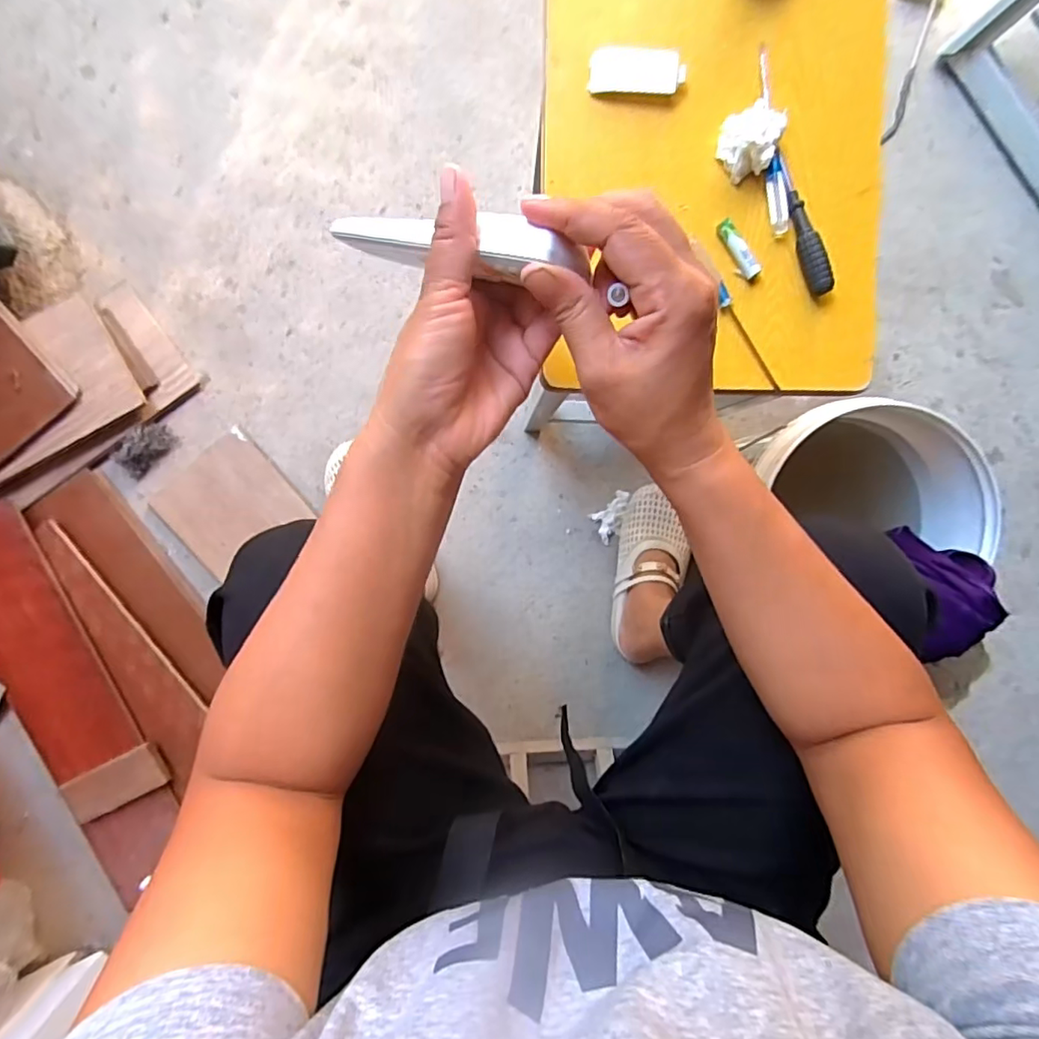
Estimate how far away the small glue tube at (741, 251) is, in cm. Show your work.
Edge pixels: (721, 222), (757, 280)
Actual span ≈ 4.7 cm
Apparent span = √((757 - 721)² + (280 - 222)²) = 68 px
Focal length ≈ 560 px
Depth = focal length × actual span / apparent span = 560 × 4.7 / 68 = 38.7 cm
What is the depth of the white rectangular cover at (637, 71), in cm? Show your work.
Edge pixels: (589, 70), (686, 71)
Actual span ≈ 6.5 cm
Apparent span = √((686 - 589)² + (71 - 70)²) = 97 px
Depth = focal length × actual span / apparent span = 560 × 6.5 / 97 = 37.5 cm
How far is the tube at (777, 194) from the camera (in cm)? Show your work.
Edge pixels: (772, 156), (781, 236)
Actual span ≈ 5.5 cm
Apparent span = √((781 - 772)² + (236 - 156)²) = 81 px
Depth = focal length × actual span / apparent span = 560 × 5.5 / 81 = 38.0 cm
